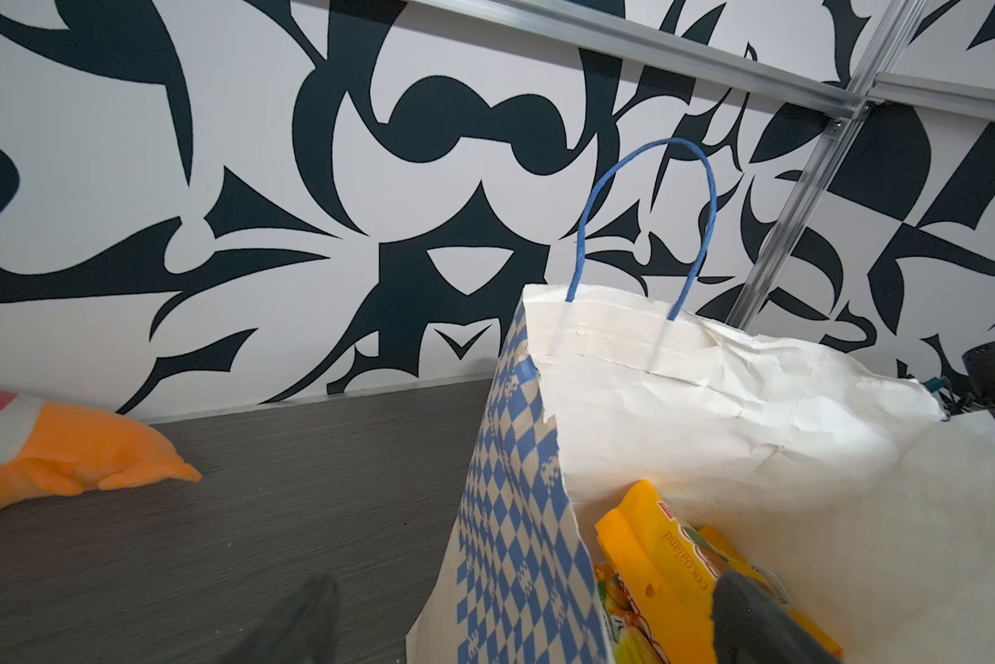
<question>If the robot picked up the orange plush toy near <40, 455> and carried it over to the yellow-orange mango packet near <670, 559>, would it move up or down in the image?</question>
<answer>down</answer>
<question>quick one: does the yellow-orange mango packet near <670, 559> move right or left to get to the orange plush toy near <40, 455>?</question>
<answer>left</answer>
